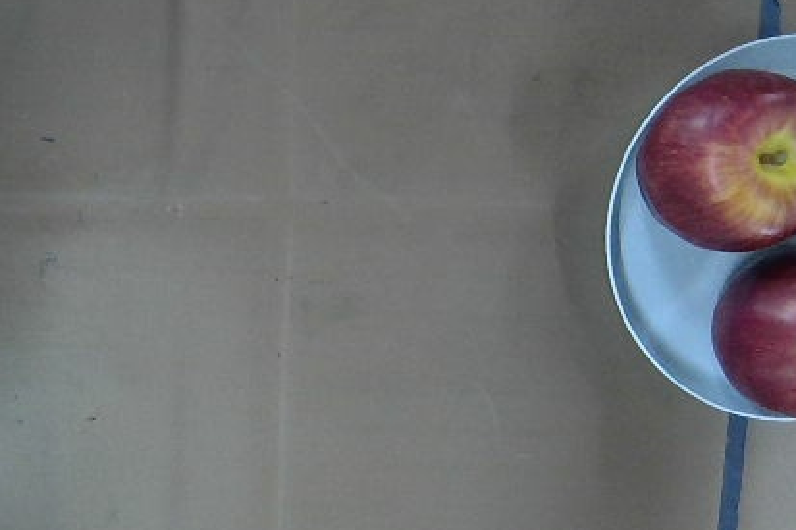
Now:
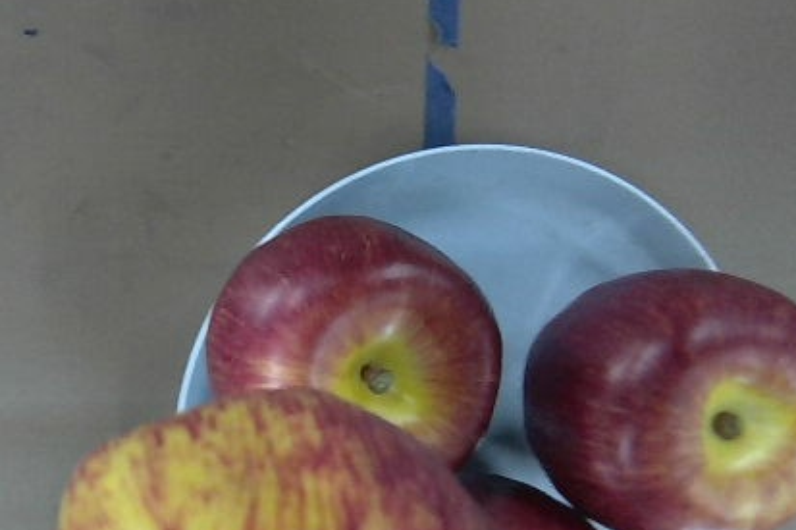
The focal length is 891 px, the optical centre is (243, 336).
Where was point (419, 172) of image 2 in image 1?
[766, 51]
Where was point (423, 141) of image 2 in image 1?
[759, 35]
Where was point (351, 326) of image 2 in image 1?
[763, 127]
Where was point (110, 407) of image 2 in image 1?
[547, 208]
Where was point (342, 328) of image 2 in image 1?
[757, 128]
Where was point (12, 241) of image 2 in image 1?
[492, 99]
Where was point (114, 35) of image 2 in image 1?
out of view
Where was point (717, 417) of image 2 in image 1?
out of view
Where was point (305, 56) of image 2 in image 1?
out of view
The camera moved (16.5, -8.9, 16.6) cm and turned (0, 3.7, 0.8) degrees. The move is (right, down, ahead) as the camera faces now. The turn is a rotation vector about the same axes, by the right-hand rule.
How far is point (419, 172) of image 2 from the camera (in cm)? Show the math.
In image 1: (766, 51)
Lens distortion: small
Corrected for the turn = (766, 51) rotated by (0, -3.7, -0.8) degrees = (688, 54)
Shift in x = 688 − 419 = 269 px
Pixels from centre = 688 − 243 = 445 px
Depth = (focal length × move right − pixels from centre × move ahead) ÷ shift = (891 × 16.5 − 445 × 16.6) ÷ 269 = (14701.5 − 7387) ÷ 269 = 7314.5 ÷ 269 = 27.2 cm
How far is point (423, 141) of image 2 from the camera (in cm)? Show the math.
In image 1: (759, 35)
Lens distortion: small
Corrected for the turn = (759, 35) rotated by (0, -3.7, -0.8) degrees = (681, 39)
Shift in x = 681 − 423 = 258 px
Pixels from centre = 681 − 243 = 438 px
Depth = (focal length × move right − pixels from centre × move ahead) ÷ shift = (891 × 16.5 − 438 × 16.6) ÷ 258 = (14701.5 − 7270.8) ÷ 258 = 7430.7 ÷ 258 = 28.8 cm
